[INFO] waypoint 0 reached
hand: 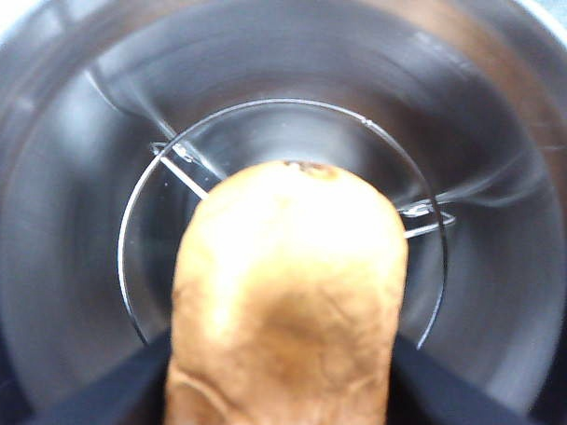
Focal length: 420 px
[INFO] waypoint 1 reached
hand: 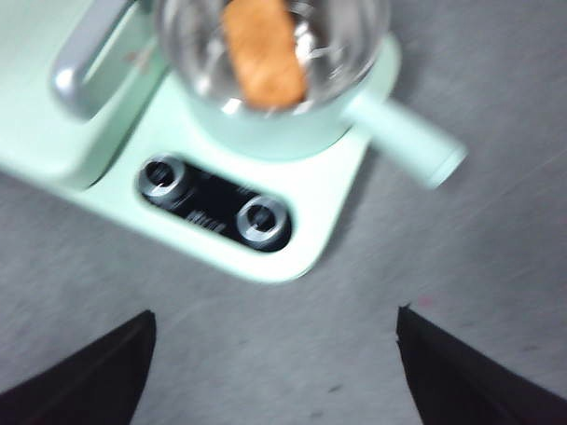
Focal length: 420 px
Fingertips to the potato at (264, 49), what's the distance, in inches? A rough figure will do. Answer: 8 inches
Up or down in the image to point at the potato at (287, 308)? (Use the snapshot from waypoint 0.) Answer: up
